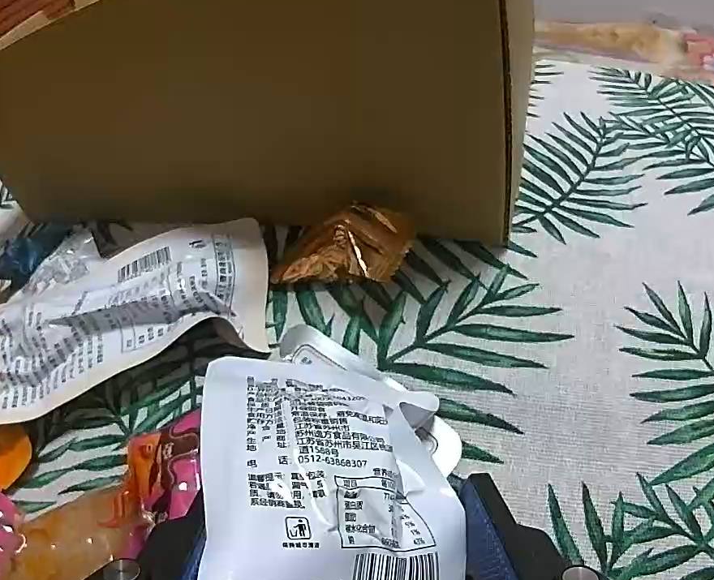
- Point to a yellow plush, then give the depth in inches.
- I can't answer that: there isn't a yellow plush in the photo.
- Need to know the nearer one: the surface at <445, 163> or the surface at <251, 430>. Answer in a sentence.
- It looks like the surface at <251, 430> is nearer.
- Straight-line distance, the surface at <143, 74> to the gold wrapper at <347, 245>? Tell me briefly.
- Somewhere around 4.1 inches.
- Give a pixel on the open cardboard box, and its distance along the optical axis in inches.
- <266, 79>, 6.3 inches
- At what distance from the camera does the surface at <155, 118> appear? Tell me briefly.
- Looks like 7.4 inches.
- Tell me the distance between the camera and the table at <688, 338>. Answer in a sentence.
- It's about 5.8 inches away.
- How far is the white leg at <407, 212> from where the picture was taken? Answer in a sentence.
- I can't tell, because I don't see any white leg.
